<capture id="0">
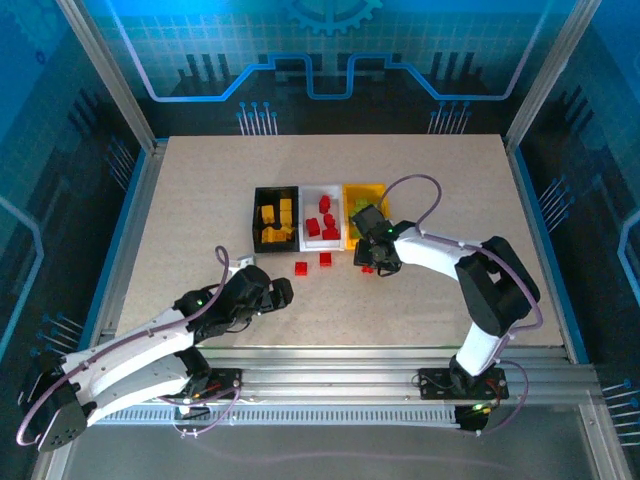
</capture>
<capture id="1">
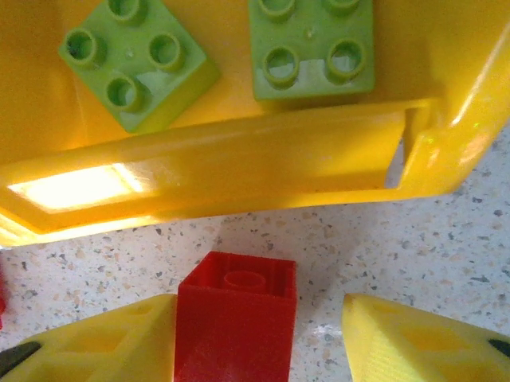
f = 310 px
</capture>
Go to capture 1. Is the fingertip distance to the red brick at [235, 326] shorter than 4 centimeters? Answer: Yes
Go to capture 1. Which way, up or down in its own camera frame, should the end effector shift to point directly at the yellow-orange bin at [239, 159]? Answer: Up
